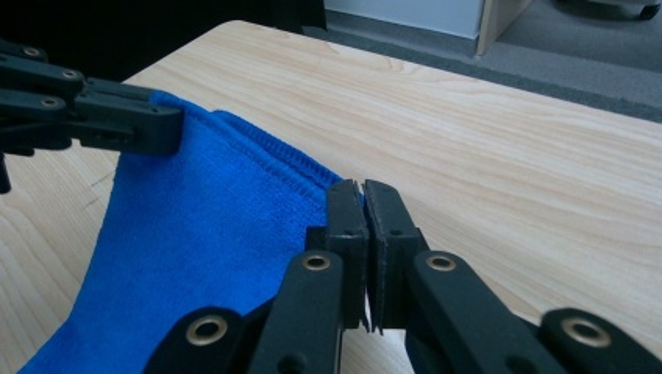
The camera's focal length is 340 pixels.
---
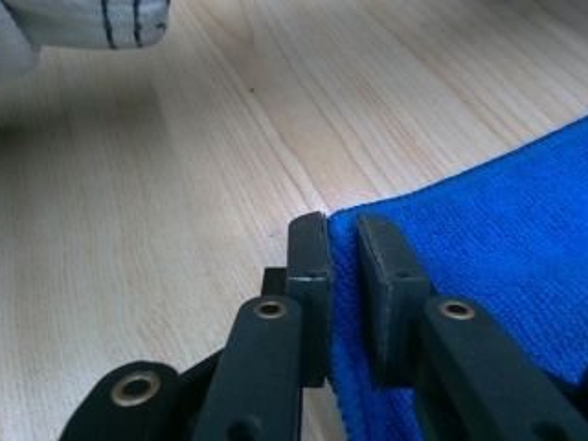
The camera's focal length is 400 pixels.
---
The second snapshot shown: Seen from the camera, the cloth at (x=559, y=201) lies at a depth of 102 mm.
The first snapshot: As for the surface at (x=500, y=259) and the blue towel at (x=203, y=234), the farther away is the surface at (x=500, y=259).
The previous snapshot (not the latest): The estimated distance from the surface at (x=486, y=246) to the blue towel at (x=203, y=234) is 163 mm.
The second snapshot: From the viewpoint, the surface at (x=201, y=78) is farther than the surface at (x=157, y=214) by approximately 29 mm.
